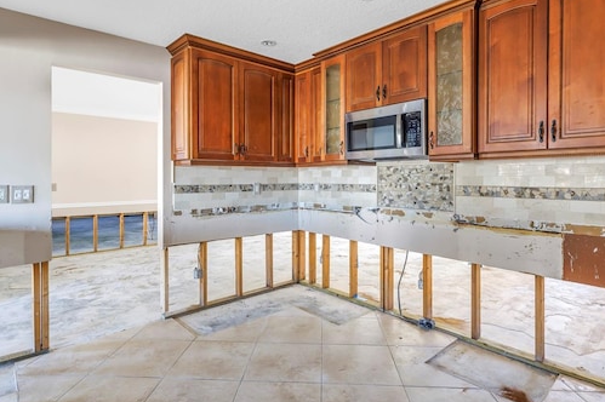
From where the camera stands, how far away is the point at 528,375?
229 centimetres

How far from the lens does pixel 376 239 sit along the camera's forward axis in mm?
3302

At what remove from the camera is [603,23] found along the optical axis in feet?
6.11

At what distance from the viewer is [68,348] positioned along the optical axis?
272cm

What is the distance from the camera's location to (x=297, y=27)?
2791 millimetres

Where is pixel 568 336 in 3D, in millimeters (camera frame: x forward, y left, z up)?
(2973, -2241, -1142)

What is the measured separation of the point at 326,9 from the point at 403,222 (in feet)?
5.76

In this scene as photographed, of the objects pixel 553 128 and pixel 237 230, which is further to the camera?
pixel 237 230

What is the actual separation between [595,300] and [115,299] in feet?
17.3

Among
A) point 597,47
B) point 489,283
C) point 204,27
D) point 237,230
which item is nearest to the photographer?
point 597,47

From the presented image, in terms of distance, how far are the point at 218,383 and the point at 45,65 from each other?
8.29ft

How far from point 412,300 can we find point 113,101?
18.4ft

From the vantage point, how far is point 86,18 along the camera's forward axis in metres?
2.62

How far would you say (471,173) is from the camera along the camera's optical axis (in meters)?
2.65

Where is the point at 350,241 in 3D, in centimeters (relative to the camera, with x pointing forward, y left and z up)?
(369, -50, -42)

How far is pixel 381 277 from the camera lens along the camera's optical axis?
3427 mm

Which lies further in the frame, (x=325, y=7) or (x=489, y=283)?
(x=489, y=283)

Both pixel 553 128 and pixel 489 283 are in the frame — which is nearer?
pixel 553 128

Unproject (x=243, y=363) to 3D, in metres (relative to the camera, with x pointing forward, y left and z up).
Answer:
(2.47, 0.41, -1.12)

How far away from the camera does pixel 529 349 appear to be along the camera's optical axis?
9.06 feet

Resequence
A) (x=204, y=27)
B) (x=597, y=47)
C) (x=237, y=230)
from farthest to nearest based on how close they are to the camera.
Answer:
(x=237, y=230) → (x=204, y=27) → (x=597, y=47)

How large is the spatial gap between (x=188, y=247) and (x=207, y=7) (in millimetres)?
5342

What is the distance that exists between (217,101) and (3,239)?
6.10 ft
